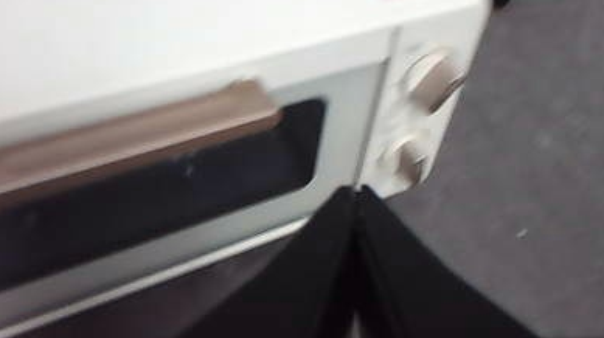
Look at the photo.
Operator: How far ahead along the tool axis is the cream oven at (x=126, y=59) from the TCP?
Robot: 7.8 inches
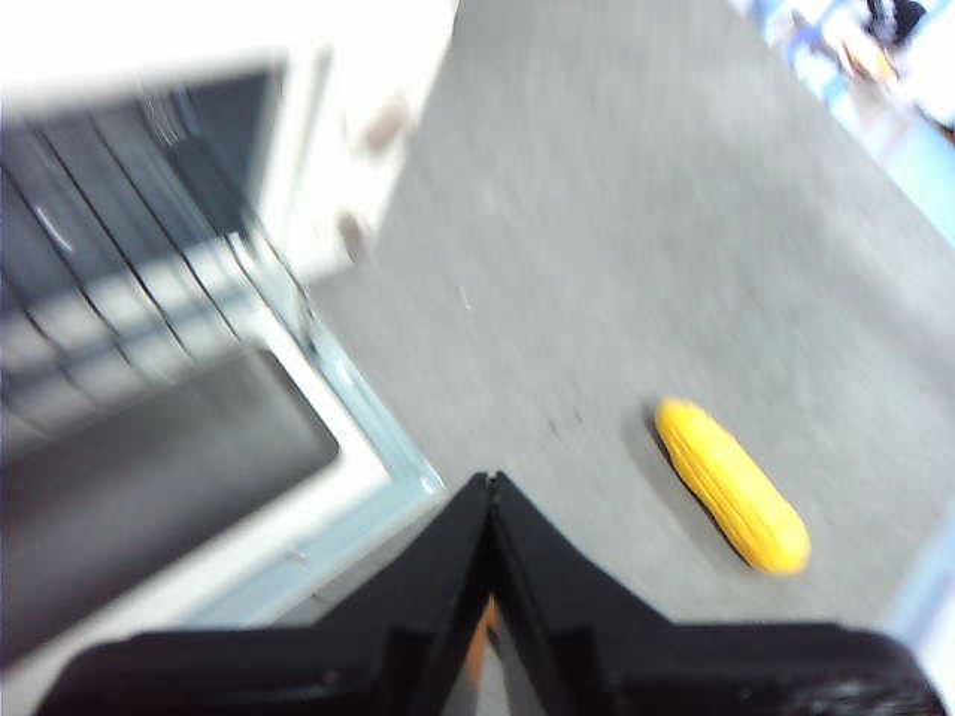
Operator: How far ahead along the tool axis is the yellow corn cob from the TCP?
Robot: 11.2 inches
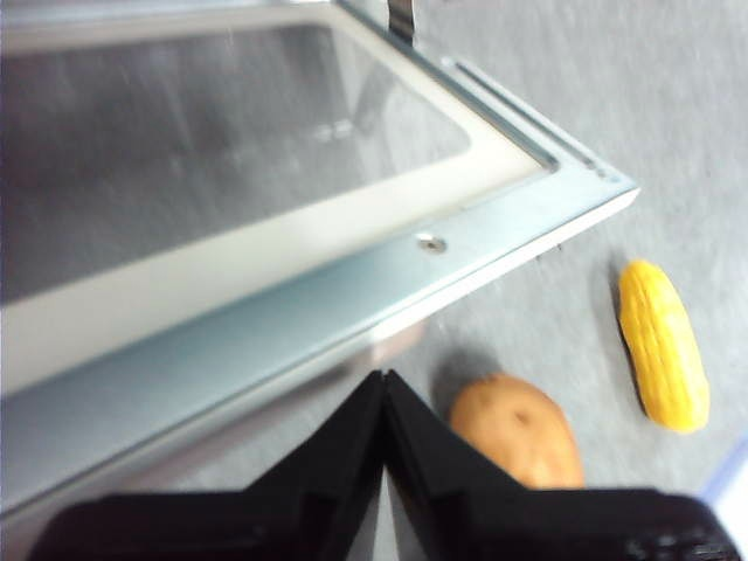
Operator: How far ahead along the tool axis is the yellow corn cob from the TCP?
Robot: 9.1 inches
